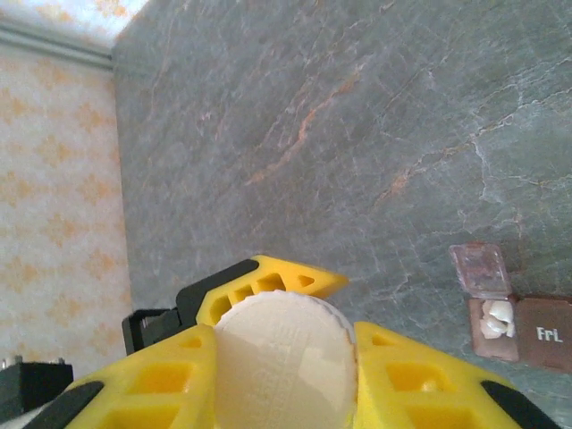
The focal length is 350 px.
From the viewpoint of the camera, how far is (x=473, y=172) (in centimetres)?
23.8

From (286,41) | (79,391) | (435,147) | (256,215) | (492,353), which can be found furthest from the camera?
(256,215)

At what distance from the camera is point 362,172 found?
0.30m

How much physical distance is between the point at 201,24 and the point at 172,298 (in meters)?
0.39

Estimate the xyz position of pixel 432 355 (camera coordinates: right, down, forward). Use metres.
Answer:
(0.030, 0.030, 0.073)

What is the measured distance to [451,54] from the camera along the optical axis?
0.802ft

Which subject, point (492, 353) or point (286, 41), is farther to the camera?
point (286, 41)

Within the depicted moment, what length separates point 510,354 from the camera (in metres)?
0.21

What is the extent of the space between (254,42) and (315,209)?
20.2 cm

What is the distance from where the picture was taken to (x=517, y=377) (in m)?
0.22

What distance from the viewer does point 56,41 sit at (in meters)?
0.62

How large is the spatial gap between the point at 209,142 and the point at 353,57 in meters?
0.22

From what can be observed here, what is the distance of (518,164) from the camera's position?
220 mm

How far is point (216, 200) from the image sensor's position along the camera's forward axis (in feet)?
1.45

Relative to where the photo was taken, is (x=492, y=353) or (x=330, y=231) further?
(x=330, y=231)

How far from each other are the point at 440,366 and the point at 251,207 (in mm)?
340

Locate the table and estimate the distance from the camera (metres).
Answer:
(357, 133), 0.299 metres

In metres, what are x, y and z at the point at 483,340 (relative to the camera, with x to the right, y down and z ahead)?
(0.123, 0.081, 0.219)
